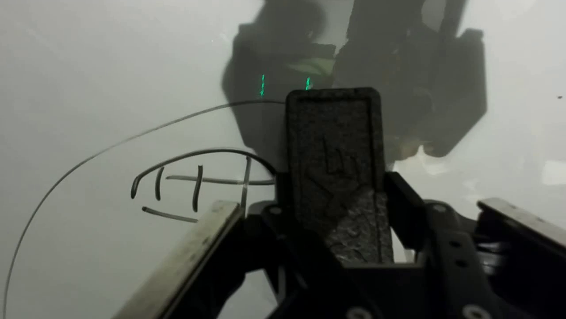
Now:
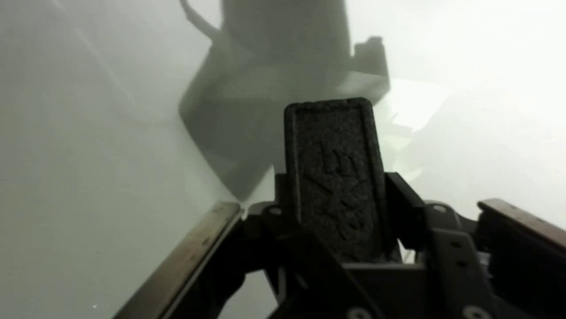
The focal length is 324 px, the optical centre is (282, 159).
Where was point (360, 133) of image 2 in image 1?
moved
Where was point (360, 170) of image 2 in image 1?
moved
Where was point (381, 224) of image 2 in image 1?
moved
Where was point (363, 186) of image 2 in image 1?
moved
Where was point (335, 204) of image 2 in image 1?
moved
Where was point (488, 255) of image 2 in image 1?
on the gripper
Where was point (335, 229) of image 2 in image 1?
moved
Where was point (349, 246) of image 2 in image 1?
moved
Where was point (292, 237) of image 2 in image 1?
on the gripper
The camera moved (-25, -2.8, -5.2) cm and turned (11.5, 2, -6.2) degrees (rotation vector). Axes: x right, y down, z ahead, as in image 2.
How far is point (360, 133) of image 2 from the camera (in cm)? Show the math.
In image 1: it moved, so can't triangulate
Estimated depth ≈ 16.9 cm
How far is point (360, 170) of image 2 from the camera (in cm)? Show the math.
In image 1: it moved, so can't triangulate
Estimated depth ≈ 16.0 cm
